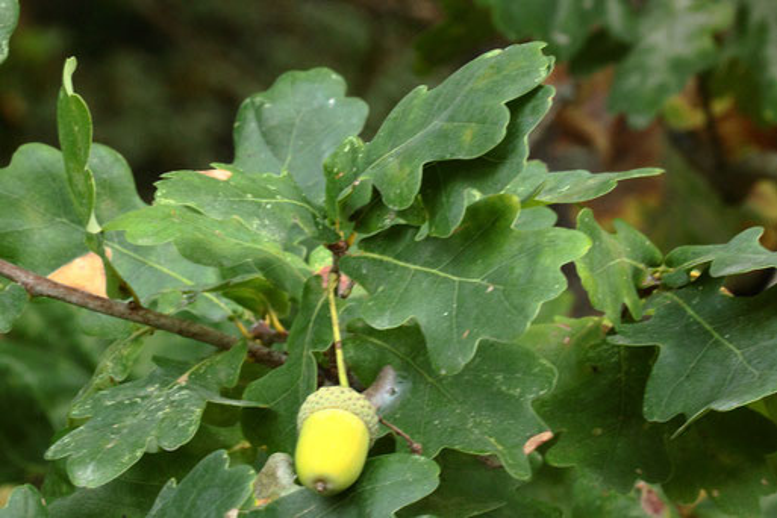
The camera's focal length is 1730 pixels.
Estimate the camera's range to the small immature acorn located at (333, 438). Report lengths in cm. Somewhere near 39.4 centimeters.
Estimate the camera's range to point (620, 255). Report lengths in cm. Somewhere near 45.9 centimeters.
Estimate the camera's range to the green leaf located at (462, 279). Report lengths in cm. Somewhere near 42.1 centimeters.
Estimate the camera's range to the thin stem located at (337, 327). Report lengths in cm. Somewhere near 43.6 centimeters.
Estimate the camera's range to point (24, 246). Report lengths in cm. Somewhere near 50.0 centimeters.
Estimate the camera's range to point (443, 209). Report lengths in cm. Somewhere near 42.3 centimeters.
